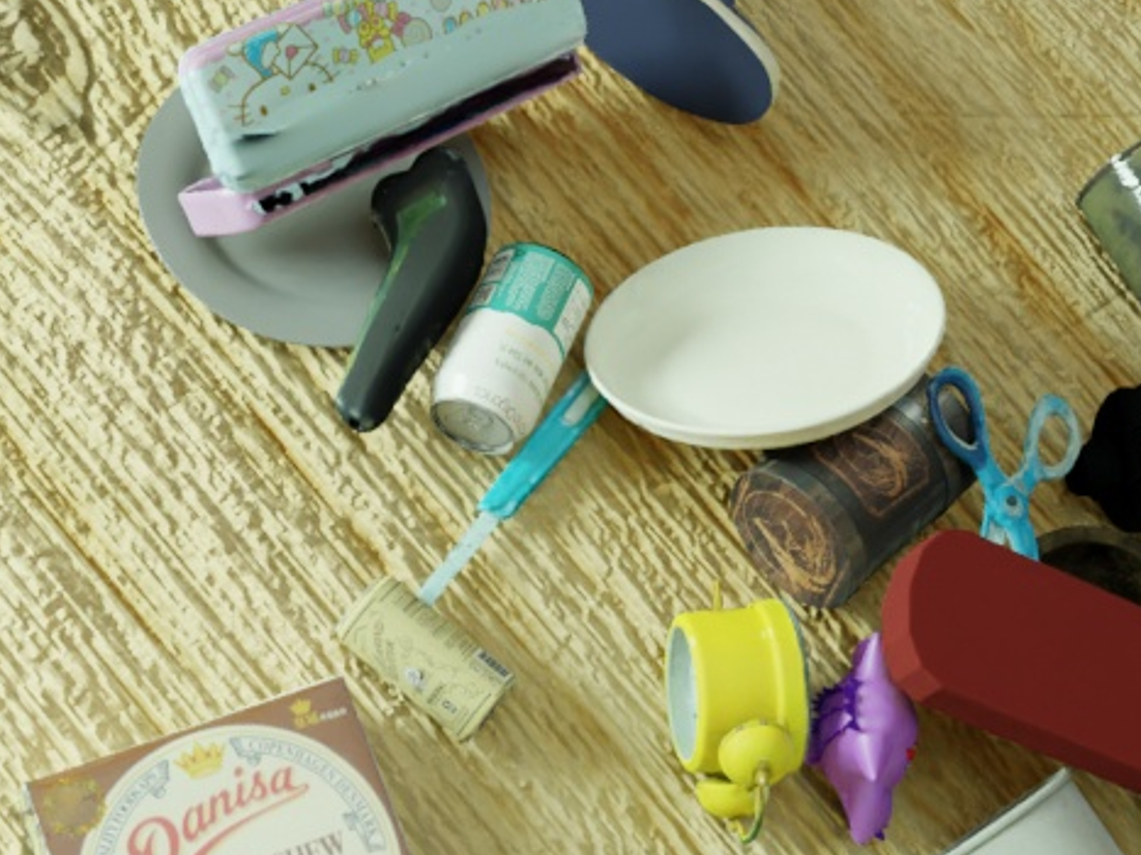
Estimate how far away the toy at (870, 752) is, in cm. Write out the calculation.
Opposite edges: (874, 634), (859, 844)
Actual size across the line of sight ≈ 10.0 cm
Size in the image = sqrt((874 - 859)^2 + (844 - 634)^2) = 211 px
Focal length ≈ 2240 px
Distance from the camera = focal length * actual size / size in the image = 2240 * 10.0 / 211 = 106.2 cm
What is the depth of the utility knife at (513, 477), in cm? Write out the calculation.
Opposite edges: (595, 387), (421, 600)
Actual size across the line of sight ≈ 13.5 cm
Size in the image = sqrt((595 - 421)^2 + (600 - 387)^2) = 275 px
Distance from the camera = focal length * actual size / size in the image = 2240 * 13.5 / 275 = 110.0 cm
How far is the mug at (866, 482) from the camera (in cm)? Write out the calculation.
Opposite edges: (754, 566), (961, 459)
Actual size across the line of sight ≈ 11.7 cm
Size in the image = sqrt((961 - 754)^2 + (566 - 459)^2) = 233 px
Distance from the camera = focal length * actual size / size in the image = 2240 * 11.7 / 233 = 112.5 cm
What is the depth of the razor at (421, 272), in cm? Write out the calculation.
Opposite edges: (428, 150), (377, 426)
Actual size across the line of sight ≈ 13.8 cm
Size in the image = sqrt((428 - 377)^2 + (426 - 150)^2) = 281 px
Distance from the camera = focal length * actual size / size in the image = 2240 * 13.8 / 281 = 110.0 cm
